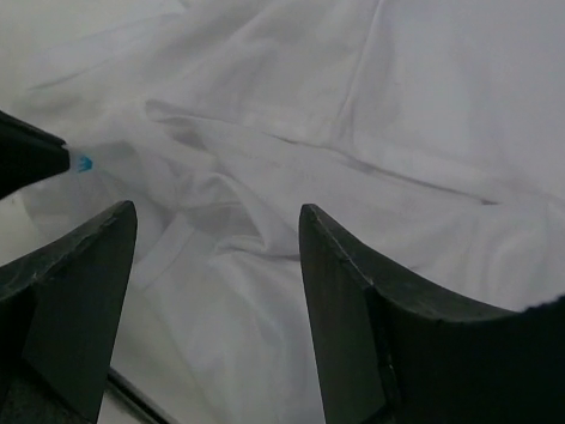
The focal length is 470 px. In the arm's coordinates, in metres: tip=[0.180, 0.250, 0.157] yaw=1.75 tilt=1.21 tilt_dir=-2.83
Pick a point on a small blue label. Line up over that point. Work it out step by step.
Small blue label: at (85, 163)
Going straight down, the gripper lands at: (305, 259)
Gap right in the picture ≈ -0.144 m
Gap up in the picture ≈ 0.066 m
Picture right, in the arm's axes = (cos(yaw), sin(yaw)) = (cos(1.75), sin(1.75)) = (-0.178, 0.984)
Picture up, in the arm's axes = (-sin(yaw), cos(yaw)) = (-0.984, -0.178)
Move = gap right · picture right + gap up · picture up = -0.144 · (-0.178, 0.984) + 0.066 · (-0.984, -0.178) = (-0.039, -0.153) m
New position = tip + move = (0.180, 0.250) + (-0.039, -0.153) = (0.141, 0.097) m
Distance to move = √((-0.039)² + (-0.153)²) = 0.158 m
Lined up already (within 0.02 m)? 0.158 ≥ 0.02, so no
